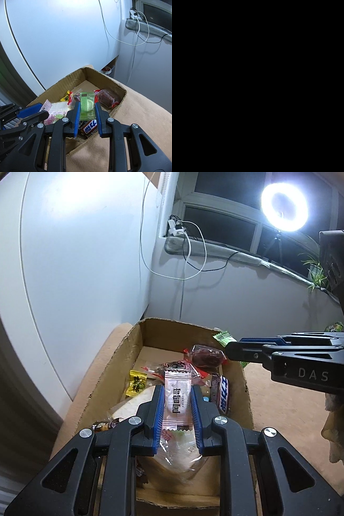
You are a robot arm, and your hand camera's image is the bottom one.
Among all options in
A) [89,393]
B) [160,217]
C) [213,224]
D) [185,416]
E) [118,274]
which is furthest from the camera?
[213,224]

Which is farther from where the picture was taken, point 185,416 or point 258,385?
point 258,385

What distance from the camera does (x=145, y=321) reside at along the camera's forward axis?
0.28 metres

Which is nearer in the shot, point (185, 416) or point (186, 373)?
point (185, 416)

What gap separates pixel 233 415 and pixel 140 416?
5.74 inches

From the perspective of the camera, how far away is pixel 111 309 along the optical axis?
334mm

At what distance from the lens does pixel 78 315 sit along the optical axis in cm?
20.8

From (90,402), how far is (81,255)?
7.41 inches

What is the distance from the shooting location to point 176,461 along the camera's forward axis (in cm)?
12.2

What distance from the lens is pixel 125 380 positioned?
229 mm

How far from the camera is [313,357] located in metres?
0.06

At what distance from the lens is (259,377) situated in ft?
0.92

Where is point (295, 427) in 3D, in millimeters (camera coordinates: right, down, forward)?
(213, 144, 191)

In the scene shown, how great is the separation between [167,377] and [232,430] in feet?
0.23

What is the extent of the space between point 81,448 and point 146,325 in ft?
0.81

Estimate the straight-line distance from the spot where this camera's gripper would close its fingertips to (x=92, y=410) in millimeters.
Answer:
92

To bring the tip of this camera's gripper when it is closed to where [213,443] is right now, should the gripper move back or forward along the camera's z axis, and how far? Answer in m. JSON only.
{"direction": "back", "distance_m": 0.064}

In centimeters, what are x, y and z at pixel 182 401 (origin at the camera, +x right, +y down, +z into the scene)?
(0.8, 4.2, 11.5)

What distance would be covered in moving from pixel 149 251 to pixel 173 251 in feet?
0.38

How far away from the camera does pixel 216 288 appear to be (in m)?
0.68

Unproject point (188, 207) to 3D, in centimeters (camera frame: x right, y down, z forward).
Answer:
(12.5, -113.9, 100.1)

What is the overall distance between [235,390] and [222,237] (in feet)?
4.57

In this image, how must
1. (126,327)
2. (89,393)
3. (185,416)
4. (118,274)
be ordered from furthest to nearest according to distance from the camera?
1. (126,327)
2. (118,274)
3. (89,393)
4. (185,416)

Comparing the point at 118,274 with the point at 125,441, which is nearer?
the point at 125,441

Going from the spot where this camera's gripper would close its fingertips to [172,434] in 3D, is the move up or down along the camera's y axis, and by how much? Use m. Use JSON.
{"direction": "down", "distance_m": 0.051}

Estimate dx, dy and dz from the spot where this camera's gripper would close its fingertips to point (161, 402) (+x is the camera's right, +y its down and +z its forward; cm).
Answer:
(-1.1, -0.1, -3.2)

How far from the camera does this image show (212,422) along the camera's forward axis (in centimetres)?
7.5
